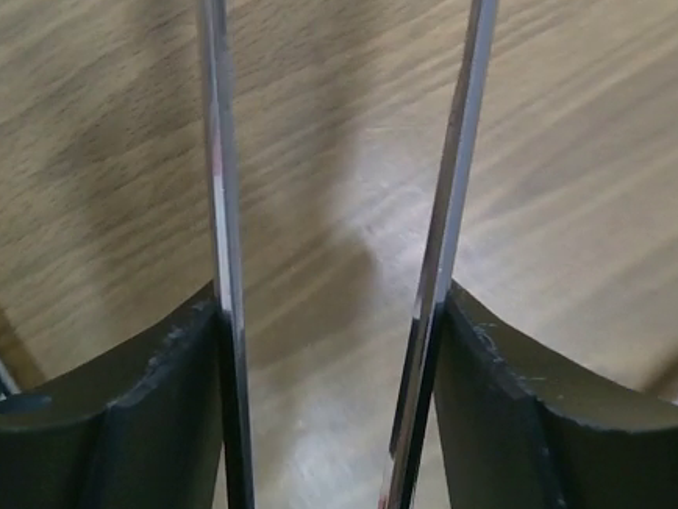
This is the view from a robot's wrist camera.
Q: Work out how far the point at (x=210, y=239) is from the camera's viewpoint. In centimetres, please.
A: Around 17.2 centimetres.
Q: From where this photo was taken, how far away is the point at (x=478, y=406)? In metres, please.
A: Around 0.101 metres.
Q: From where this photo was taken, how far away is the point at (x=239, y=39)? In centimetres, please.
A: Around 16.7 centimetres.
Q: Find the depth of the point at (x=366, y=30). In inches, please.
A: Around 6.8 inches.
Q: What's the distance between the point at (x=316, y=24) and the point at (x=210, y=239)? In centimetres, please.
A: Around 6.8 centimetres.
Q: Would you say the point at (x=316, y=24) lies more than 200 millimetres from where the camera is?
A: Nope.
